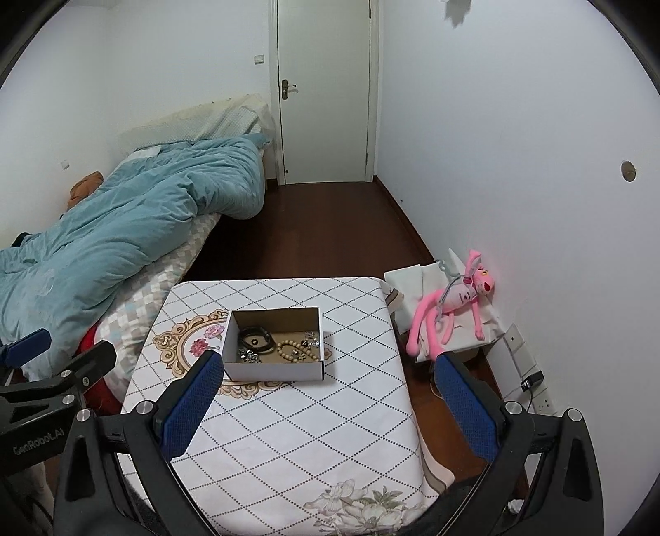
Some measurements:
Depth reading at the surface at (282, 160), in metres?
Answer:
approx. 2.19 metres
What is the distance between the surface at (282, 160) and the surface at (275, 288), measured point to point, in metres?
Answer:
approx. 1.97 metres
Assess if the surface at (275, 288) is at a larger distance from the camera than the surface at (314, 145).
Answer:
no
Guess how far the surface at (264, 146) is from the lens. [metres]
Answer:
approx. 1.81 metres
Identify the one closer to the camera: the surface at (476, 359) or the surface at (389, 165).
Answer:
the surface at (476, 359)
